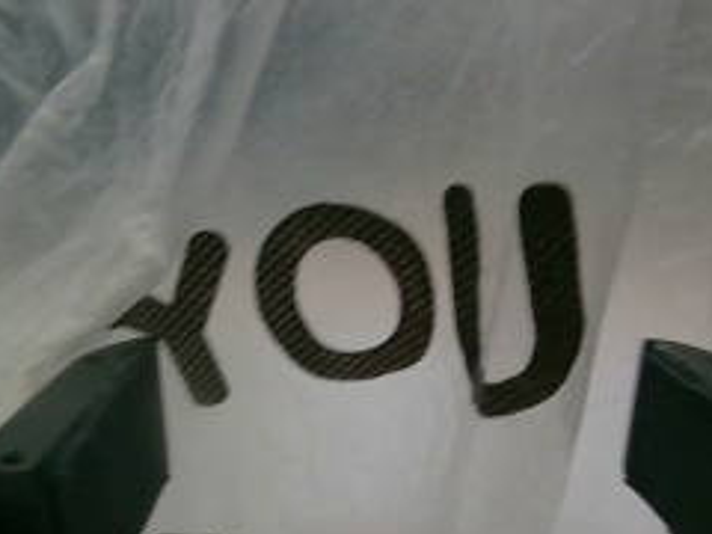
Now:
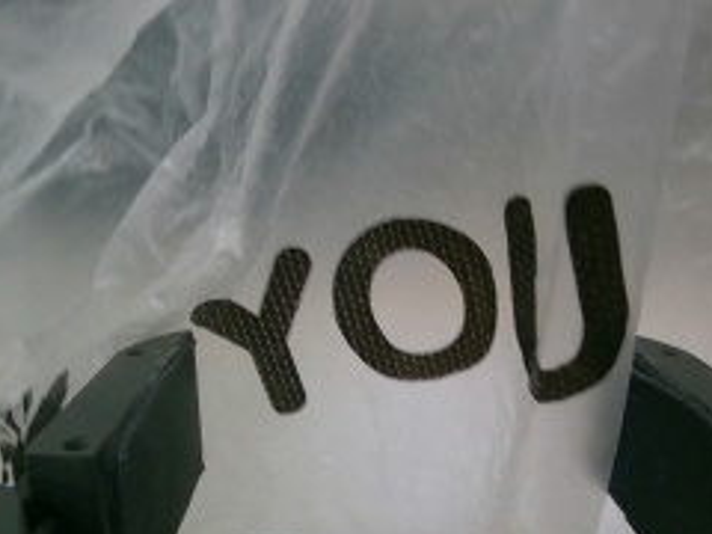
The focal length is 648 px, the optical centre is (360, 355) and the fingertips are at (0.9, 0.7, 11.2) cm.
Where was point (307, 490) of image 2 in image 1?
[231, 485]
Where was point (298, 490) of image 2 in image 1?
[221, 484]
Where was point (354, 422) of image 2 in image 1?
[281, 419]
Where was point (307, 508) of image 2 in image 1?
[231, 502]
